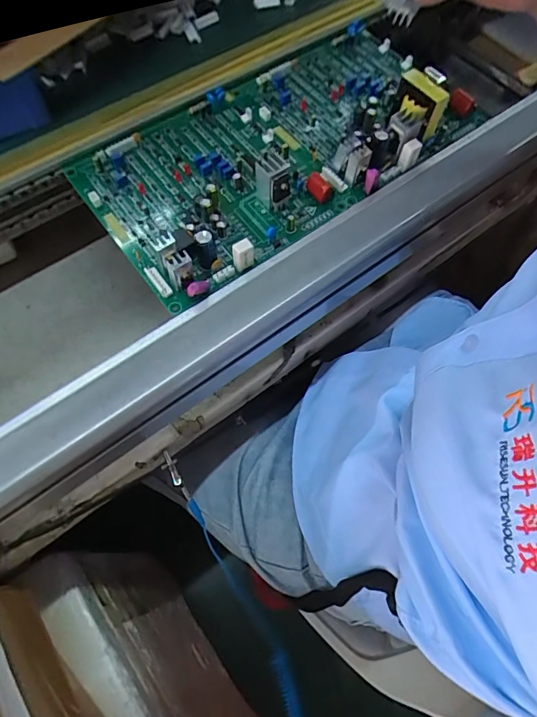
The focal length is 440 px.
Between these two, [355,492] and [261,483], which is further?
[261,483]

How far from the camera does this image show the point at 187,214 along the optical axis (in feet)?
1.206

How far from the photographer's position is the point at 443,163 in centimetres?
39.2

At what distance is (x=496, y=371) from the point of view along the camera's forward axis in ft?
0.776

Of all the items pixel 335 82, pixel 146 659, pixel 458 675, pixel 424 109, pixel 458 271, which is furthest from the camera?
pixel 458 271

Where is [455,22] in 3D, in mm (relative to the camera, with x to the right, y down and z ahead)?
(258, -461, 604)

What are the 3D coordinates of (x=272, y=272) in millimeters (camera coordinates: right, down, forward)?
(3, -66, 338)

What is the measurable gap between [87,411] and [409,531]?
0.787 feet

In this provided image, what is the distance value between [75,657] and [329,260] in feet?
1.482

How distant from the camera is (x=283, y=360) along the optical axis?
0.438 meters

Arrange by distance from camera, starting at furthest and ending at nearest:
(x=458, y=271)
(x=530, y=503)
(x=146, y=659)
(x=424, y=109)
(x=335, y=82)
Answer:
(x=458, y=271), (x=146, y=659), (x=335, y=82), (x=424, y=109), (x=530, y=503)

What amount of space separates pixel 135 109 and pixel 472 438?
15.83 inches

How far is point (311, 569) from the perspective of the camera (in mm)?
432

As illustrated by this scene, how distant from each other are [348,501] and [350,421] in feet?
0.252

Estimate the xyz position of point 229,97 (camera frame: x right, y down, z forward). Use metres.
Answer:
(-0.039, -0.256, 0.431)

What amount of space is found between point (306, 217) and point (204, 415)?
20.1cm

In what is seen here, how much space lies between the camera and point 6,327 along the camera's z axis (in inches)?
17.33

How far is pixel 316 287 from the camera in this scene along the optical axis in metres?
0.337

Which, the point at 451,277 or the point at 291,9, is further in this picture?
the point at 451,277

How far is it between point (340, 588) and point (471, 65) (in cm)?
71.2

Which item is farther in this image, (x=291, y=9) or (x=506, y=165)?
(x=291, y=9)

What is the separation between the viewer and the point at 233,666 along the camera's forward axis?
91.5cm

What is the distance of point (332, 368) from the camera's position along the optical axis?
478 millimetres
